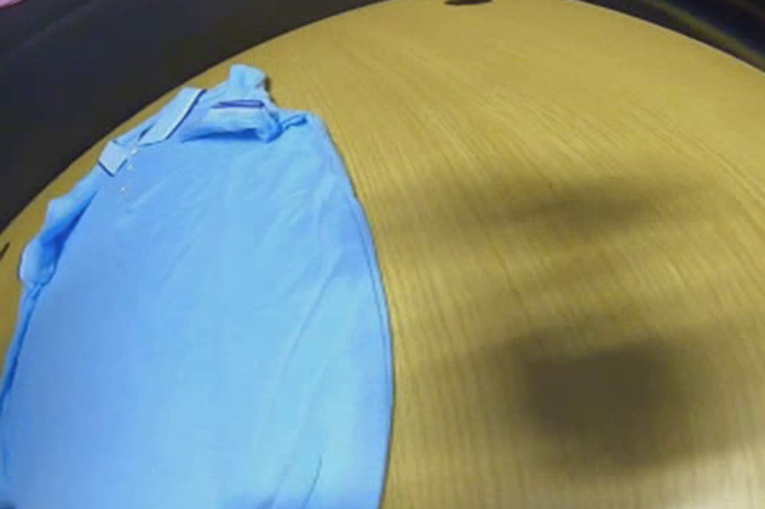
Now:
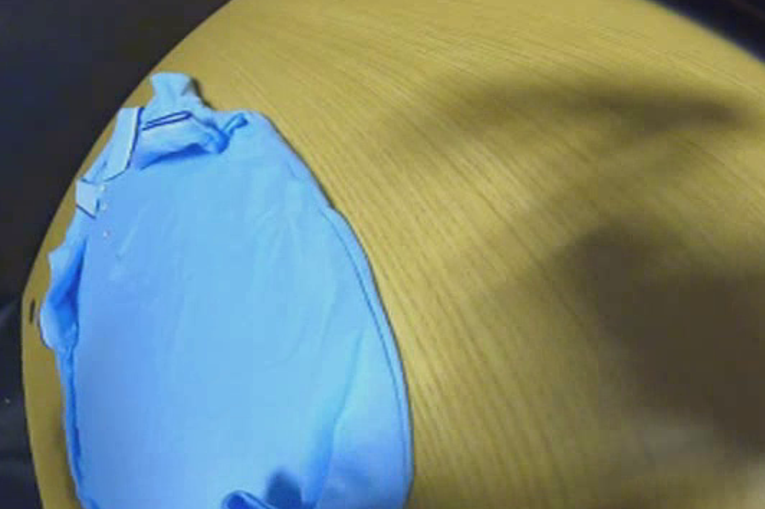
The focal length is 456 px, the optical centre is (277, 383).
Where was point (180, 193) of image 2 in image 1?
[216, 166]
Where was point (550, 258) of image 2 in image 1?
[529, 268]
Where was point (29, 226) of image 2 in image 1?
[39, 172]
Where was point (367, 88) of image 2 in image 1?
[417, 121]
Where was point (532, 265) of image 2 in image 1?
[515, 271]
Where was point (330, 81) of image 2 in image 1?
[387, 108]
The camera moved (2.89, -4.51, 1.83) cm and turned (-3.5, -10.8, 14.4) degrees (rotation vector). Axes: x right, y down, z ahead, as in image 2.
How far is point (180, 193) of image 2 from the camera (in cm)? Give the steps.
Same point in image 1: (216, 166)
Lens distortion: too large to triangulate
Estimated depth ~ 28.0 cm
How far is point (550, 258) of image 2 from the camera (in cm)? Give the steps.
Same point in image 1: (529, 268)
Lens distortion: too large to triangulate
Estimated depth ~ 11.5 cm
